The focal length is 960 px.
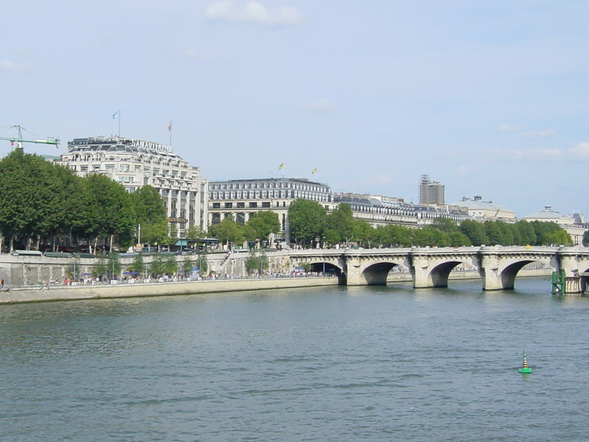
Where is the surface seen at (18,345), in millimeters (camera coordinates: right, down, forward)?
(-15957, 7193, 54632)

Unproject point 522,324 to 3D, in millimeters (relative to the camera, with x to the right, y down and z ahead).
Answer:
(17123, 7750, 73672)

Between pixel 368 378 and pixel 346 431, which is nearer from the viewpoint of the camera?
pixel 346 431

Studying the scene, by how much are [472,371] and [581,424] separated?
11578 millimetres

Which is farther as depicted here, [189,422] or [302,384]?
[302,384]

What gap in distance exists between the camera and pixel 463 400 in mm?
42100

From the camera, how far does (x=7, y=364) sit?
156 feet

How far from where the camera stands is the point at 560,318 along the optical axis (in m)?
79.1

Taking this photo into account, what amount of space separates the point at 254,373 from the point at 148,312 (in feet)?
103

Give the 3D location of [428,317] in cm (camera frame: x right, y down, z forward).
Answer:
(1076, 777, 7839)

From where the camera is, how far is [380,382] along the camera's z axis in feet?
150

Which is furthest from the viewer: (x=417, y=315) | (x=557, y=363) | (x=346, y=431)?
(x=417, y=315)

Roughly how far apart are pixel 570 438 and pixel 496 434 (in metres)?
2.61

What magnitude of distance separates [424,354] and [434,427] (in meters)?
18.2

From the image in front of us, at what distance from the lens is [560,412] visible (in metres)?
40.1

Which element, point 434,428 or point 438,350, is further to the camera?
point 438,350

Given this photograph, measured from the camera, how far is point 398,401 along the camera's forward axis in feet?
136

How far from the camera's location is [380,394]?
4278 cm

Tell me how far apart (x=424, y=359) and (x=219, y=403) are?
54.7 ft

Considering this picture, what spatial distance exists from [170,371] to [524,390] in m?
16.8

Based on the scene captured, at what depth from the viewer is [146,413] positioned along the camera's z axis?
124ft

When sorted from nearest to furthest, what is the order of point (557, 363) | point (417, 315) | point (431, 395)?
point (431, 395) → point (557, 363) → point (417, 315)

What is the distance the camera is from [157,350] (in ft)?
179
